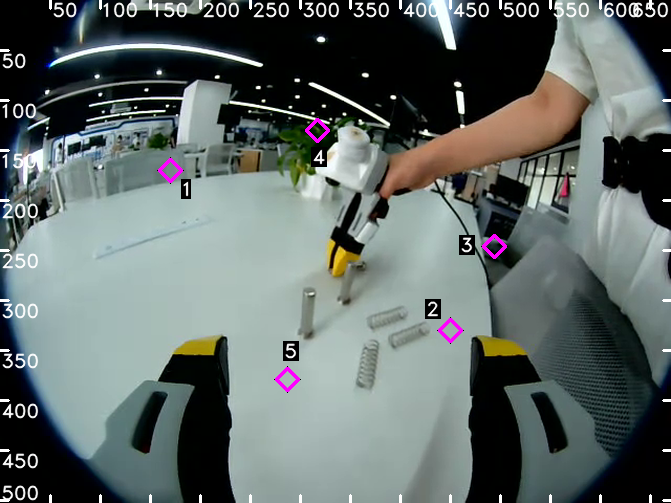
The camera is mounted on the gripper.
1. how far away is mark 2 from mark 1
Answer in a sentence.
In the real scene, mark 1 and mark 2 are separated by 121.1 centimeters, point to point.
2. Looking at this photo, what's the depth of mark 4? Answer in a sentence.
From the viewpoint of this photo, mark 4 is 66.1 centimeters away.
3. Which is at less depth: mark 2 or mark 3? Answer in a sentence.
Depth-wise, of mark 2 and mark 3, the nearer is mark 2.
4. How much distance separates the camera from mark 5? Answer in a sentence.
The range from the camera to mark 5 is 16.4 centimeters.
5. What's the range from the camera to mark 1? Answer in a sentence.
Judging by eye, mark 1 is 78.3 centimeters from the camera.
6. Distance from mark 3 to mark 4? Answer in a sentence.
distance from mark 4 to mark 3 is roughly 140.3 centimeters
